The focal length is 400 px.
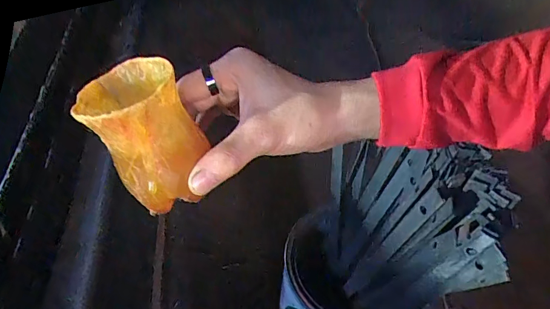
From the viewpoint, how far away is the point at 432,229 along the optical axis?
1.088 ft

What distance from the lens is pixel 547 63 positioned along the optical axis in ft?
0.95

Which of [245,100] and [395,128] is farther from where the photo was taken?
[395,128]

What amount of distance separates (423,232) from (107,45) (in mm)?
416

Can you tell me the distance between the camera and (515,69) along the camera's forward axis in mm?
291

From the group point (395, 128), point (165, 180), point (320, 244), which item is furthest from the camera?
point (320, 244)

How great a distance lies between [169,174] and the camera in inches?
9.39

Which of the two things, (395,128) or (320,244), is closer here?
(395,128)

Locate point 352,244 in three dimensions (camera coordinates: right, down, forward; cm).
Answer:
(8.8, 10.2, 45.7)

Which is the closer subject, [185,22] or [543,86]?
[543,86]

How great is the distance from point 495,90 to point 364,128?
9.9 cm

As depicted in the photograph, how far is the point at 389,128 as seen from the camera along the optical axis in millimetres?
293

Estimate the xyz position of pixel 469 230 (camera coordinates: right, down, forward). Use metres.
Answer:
(0.145, 0.057, 0.302)

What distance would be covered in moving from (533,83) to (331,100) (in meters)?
0.15

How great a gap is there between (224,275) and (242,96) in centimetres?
45.4

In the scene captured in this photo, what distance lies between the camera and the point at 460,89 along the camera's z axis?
287 millimetres

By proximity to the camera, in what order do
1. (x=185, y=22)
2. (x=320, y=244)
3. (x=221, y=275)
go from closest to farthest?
(x=185, y=22) < (x=320, y=244) < (x=221, y=275)

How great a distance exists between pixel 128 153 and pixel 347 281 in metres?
0.31

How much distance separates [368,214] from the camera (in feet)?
1.45

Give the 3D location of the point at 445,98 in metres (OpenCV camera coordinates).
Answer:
(0.121, -0.040, 0.285)

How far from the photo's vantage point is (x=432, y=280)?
13.60 inches

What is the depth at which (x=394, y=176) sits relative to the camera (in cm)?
40.9

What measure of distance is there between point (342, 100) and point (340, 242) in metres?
0.24
